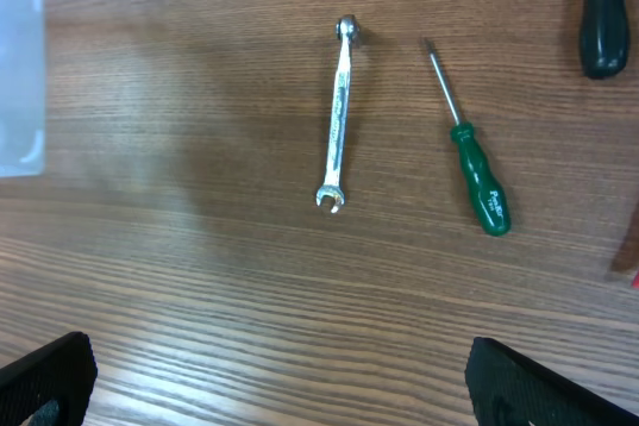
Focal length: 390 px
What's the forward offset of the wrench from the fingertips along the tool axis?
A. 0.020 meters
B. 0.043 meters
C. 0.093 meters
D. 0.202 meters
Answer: D
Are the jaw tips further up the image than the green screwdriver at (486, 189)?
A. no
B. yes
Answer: A
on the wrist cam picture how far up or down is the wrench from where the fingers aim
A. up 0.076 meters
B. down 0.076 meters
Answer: A
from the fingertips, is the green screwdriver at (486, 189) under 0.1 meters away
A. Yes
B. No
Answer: B
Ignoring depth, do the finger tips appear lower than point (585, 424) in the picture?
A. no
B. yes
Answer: A
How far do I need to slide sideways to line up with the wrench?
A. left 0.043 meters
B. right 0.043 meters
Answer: B
